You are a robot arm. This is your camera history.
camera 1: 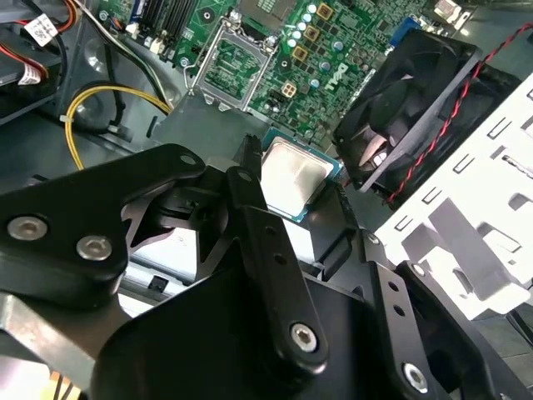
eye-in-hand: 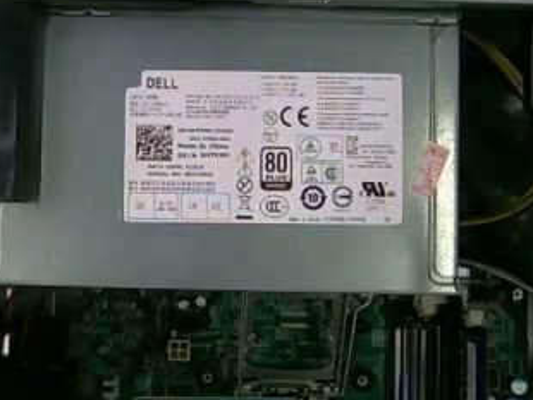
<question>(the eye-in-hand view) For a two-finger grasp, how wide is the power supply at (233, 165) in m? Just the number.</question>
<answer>0.08</answer>
